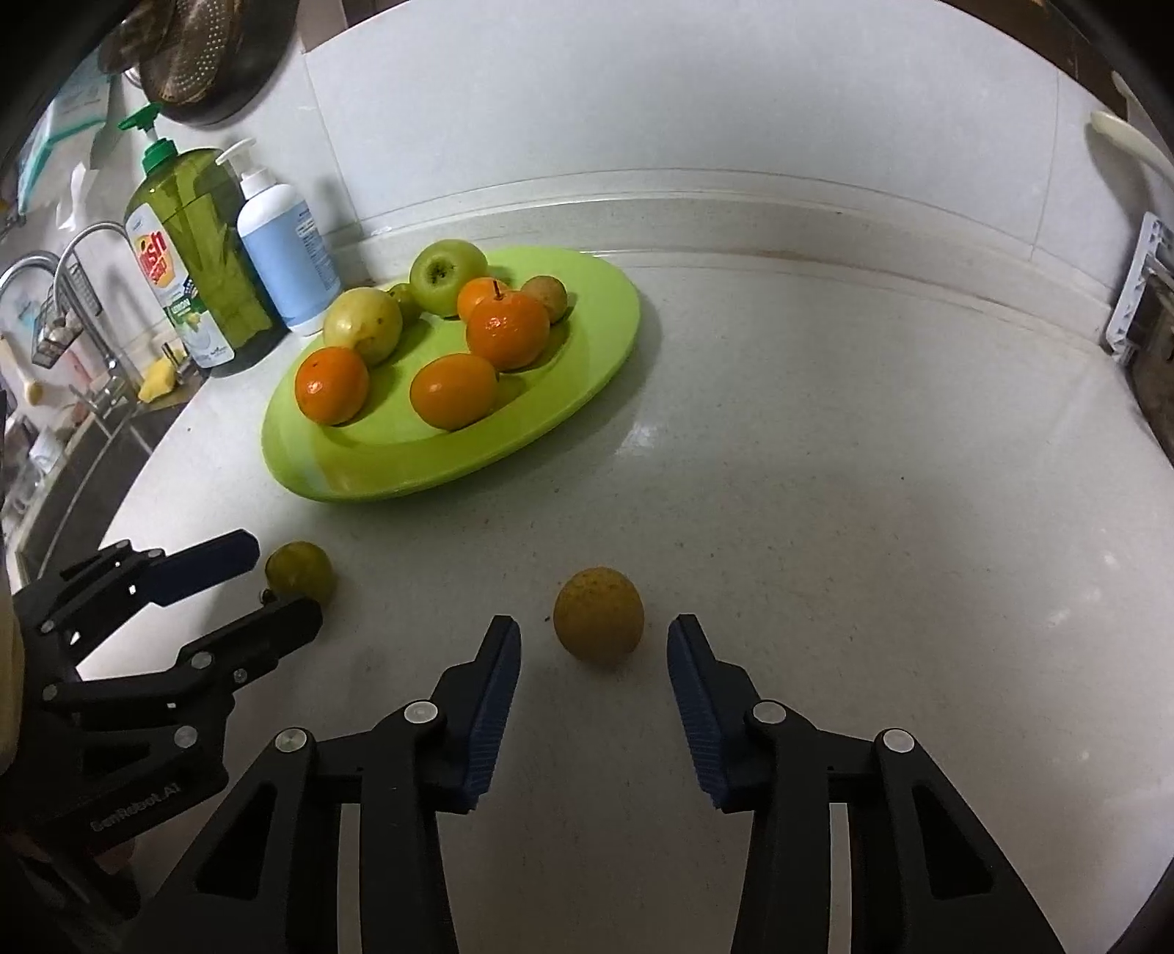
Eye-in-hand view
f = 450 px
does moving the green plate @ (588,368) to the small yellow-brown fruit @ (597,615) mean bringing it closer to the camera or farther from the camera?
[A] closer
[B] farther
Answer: A
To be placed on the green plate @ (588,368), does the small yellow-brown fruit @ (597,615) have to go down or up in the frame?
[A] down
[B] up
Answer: B
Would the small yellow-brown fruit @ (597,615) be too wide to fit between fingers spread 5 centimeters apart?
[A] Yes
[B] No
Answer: B
